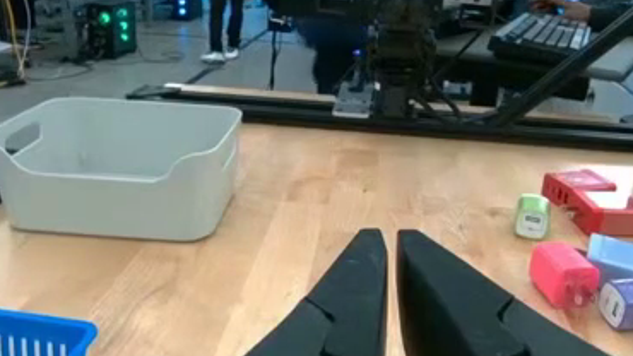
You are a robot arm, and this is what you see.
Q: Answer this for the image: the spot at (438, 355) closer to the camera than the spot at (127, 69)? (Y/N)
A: Y
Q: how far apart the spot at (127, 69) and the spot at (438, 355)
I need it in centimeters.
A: 393.3 centimetres
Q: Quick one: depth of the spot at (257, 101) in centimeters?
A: 84.4 centimetres
